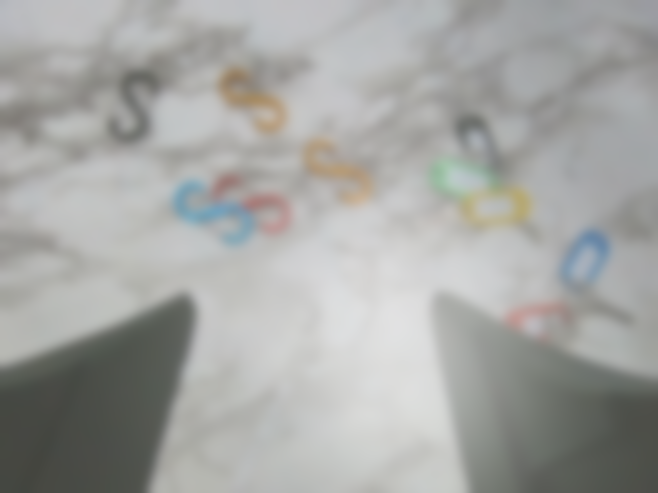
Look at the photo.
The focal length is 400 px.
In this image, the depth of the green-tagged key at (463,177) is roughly 28cm.
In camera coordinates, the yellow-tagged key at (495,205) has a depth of 27cm.
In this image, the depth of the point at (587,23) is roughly 33cm.
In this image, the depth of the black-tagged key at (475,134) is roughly 29cm.
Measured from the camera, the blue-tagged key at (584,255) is 28cm away.
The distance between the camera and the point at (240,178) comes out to 26cm.
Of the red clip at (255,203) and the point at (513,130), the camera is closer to the red clip at (255,203).
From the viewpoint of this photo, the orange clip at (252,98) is 27cm away.
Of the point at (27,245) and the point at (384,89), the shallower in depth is the point at (27,245).
